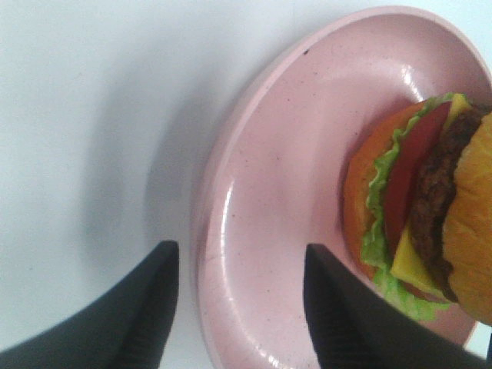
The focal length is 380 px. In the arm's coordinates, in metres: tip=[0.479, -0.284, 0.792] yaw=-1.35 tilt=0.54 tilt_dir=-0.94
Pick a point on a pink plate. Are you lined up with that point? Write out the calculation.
Pink plate: at (261, 230)
Spot straight below the gripper: (208, 243)
Offset right in the picture ≈ 0.026 m
Offset up in the picture ≈ 0.000 m
Picture right, in the arm's axes = (cos(yaw), sin(yaw)) = (cos(-1.35), sin(-1.35)) = (0.219, -0.976)
Picture up, in the arm's axes = (-sin(yaw), cos(yaw)) = (0.976, 0.219)
Move = offset right * picture right + offset up * picture up = 0.026 * (0.219, -0.976) + 0.000 * (0.976, 0.219) = (0.006, -0.025) m
New position = tip + move = (0.479, -0.284) + (0.006, -0.025) = (0.485, -0.309) m
Length of the move = sqrt(0.006^2 + (-0.025)^2) = 0.026 m
Lined up (within 0.02 m)? 0.026 >= 0.02, so no
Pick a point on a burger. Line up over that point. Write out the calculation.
Burger: at (430, 208)
Spot straight below the gripper: (208, 243)
Offset right in the picture ≈ 0.082 m
Offset up in the picture ≈ 0.011 m
Picture right, in the arm's axes = (cos(yaw), sin(yaw)) = (cos(-1.35), sin(-1.35)) = (0.219, -0.976)
Picture up, in the arm's axes = (-sin(yaw), cos(yaw)) = (0.976, 0.219)
Move = offset right * picture right + offset up * picture up = 0.082 * (0.219, -0.976) + 0.011 * (0.976, 0.219) = (0.029, -0.078) m
New position = tip + move = (0.479, -0.284) + (0.029, -0.078) = (0.508, -0.362) m
Length of the move = sqrt(0.029^2 + (-0.078)^2) = 0.083 m
Lined up before the move (within 0.02 m)? 0.083 >= 0.02, so no
